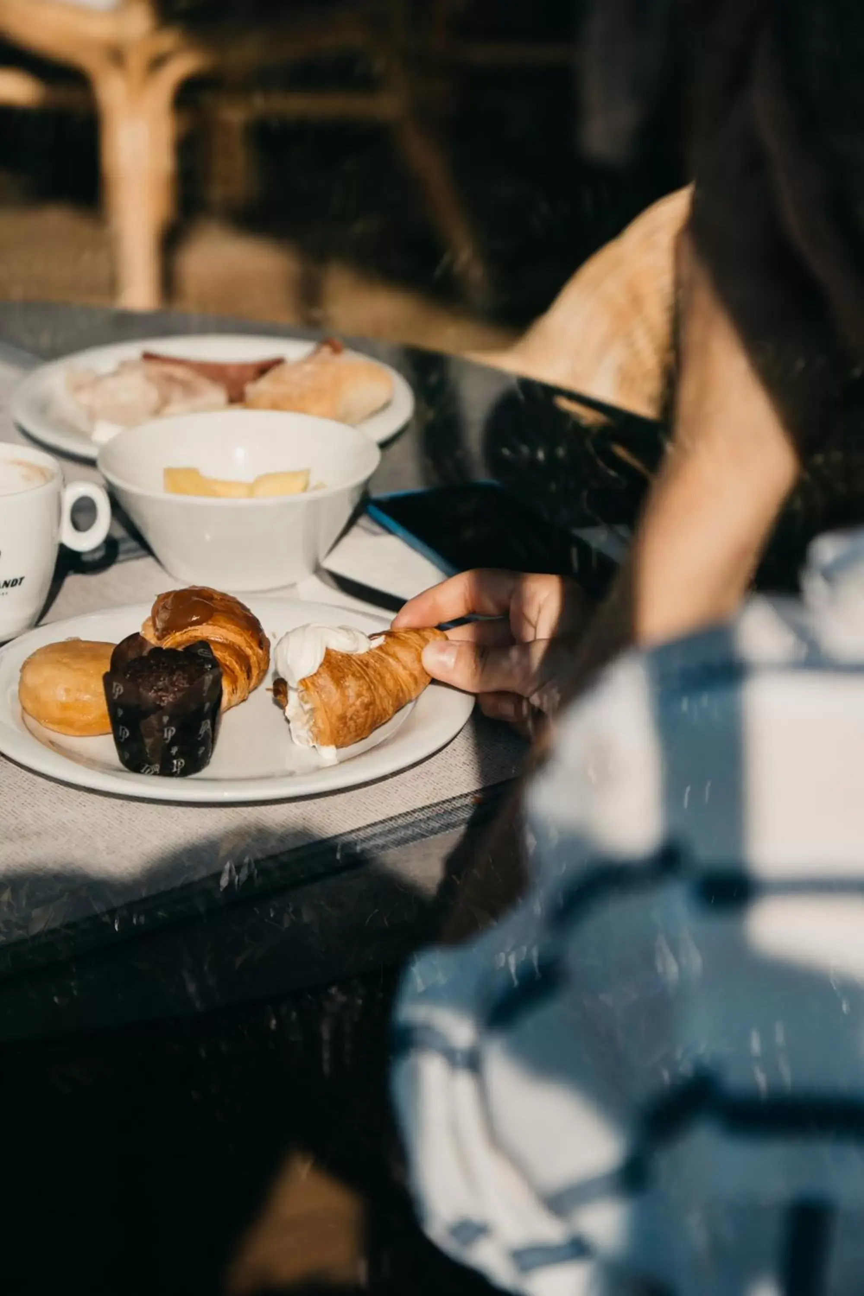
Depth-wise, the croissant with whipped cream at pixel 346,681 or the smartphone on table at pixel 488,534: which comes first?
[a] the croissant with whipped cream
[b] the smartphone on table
a

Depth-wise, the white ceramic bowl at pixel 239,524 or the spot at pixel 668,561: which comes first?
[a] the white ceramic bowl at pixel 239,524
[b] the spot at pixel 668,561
b

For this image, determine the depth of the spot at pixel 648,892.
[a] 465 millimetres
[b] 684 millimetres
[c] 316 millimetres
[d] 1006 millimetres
b

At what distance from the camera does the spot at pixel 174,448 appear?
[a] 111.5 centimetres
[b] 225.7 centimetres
a

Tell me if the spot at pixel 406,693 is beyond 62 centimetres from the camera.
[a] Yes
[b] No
a

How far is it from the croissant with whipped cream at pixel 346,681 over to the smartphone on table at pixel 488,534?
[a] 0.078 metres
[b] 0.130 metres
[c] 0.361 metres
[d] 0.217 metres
d

